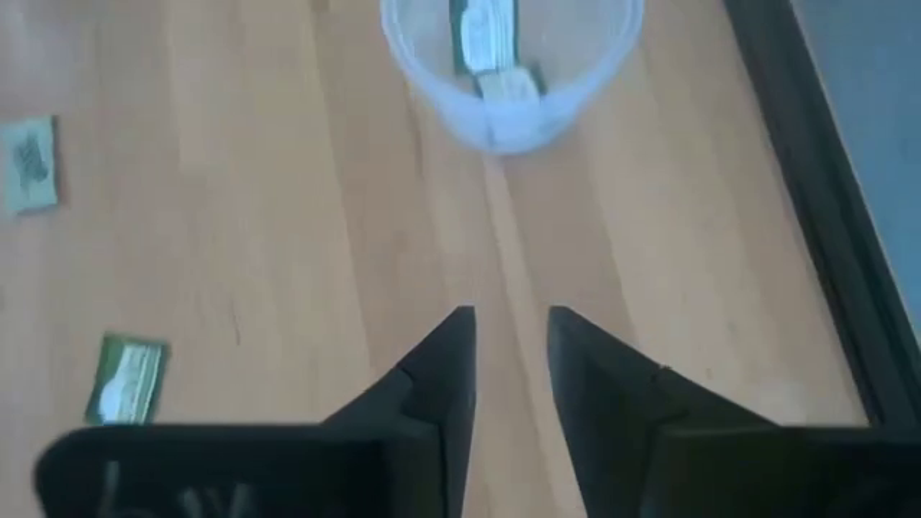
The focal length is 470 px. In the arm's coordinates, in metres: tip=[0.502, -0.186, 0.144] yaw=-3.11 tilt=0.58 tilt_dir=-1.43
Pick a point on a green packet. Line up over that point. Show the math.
Green packet: at (133, 357)
Where the gripper would land: (499, 350)
Error right in the image ≈ -0.210 m
Error up in the image ≈ -0.004 m
Image right, in the arm's axes = (cos(yaw), sin(yaw)) = (cos(-3.11), sin(-3.11)) = (-1.000, -0.032)
Image up, in the arm's axes = (-sin(yaw), cos(yaw)) = (0.032, -1.000)
Move = error right · image right + error up · image up = -0.210 · (-1.000, -0.032) + (-0.004) · (0.032, -1.000) = (0.210, 0.011) m
New position = tip + move = (0.502, -0.186) + (0.210, 0.011) = (0.712, -0.175) m
Distance to move = √(0.210² + 0.011²) = 0.210 m
Already lined up (within 0.02 m)? 0.210 ≥ 0.02, so no
